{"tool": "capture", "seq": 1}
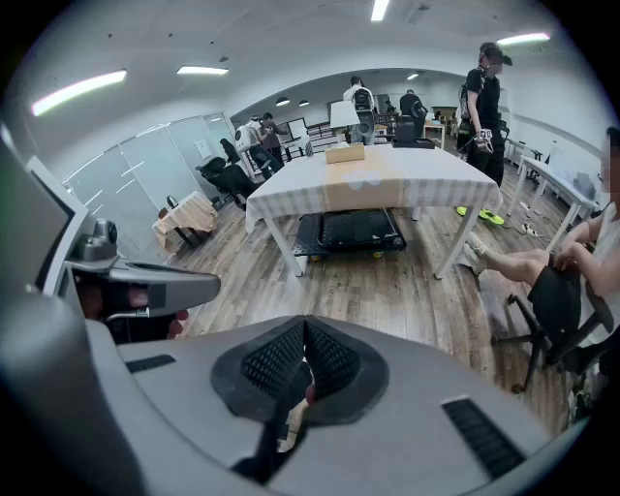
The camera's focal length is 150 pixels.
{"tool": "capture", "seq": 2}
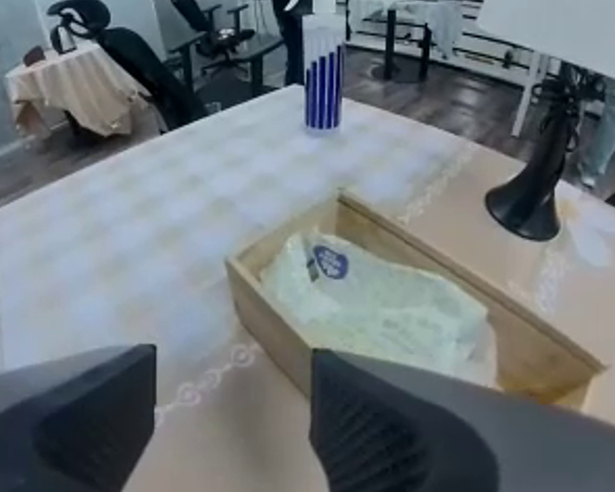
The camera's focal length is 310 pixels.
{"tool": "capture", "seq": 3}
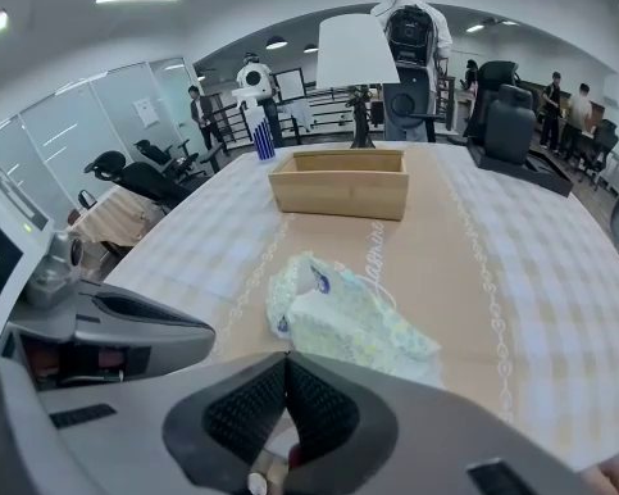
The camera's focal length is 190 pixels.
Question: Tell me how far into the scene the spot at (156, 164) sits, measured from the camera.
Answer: 254.1 cm

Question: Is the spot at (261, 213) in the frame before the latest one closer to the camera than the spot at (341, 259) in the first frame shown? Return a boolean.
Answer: true

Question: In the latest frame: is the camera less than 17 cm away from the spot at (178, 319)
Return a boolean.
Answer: true

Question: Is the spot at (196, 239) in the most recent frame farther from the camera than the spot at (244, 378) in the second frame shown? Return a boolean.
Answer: true

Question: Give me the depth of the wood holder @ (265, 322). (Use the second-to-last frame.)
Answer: 20.5 cm

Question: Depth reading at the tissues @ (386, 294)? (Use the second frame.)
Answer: 18.5 cm

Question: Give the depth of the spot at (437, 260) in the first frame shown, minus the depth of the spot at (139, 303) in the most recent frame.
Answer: 86.5 cm

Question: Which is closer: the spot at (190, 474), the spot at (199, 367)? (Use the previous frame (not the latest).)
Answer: the spot at (190, 474)

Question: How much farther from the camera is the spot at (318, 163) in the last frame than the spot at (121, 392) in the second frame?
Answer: 33.1 cm

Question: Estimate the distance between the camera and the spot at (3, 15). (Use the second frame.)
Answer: 138.9 cm

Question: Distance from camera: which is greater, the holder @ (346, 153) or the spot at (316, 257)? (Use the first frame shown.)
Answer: the spot at (316, 257)

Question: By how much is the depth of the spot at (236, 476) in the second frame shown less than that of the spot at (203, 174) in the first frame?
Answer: 112.3 cm

